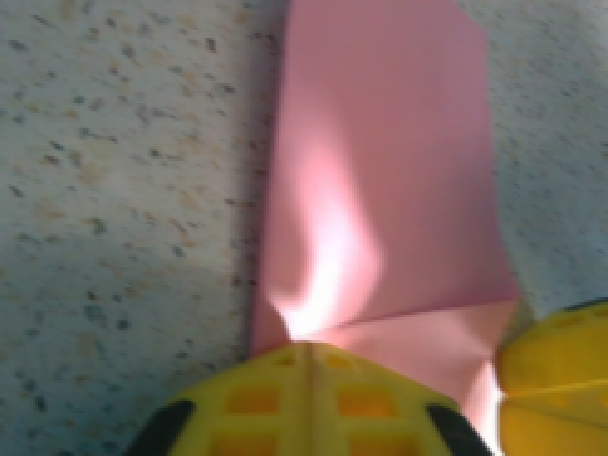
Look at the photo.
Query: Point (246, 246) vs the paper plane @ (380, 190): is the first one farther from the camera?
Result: Nope
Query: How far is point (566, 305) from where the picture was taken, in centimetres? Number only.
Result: 15.4
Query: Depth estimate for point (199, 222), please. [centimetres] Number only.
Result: 8.8
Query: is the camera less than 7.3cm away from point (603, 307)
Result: Nope
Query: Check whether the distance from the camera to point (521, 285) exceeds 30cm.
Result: Nope
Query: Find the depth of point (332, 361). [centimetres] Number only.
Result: 8.1
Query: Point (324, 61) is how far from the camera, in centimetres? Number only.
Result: 10.8
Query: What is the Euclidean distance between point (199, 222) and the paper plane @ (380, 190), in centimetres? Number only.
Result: 5.5
